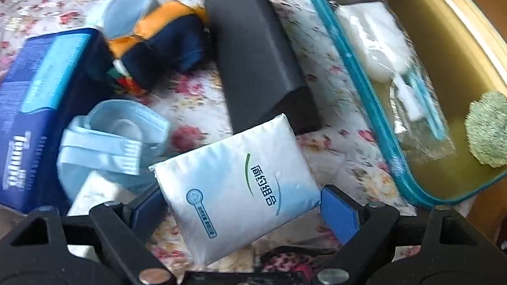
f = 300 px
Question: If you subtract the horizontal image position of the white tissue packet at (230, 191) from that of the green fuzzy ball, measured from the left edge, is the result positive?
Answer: yes

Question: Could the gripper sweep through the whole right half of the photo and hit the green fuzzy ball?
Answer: yes

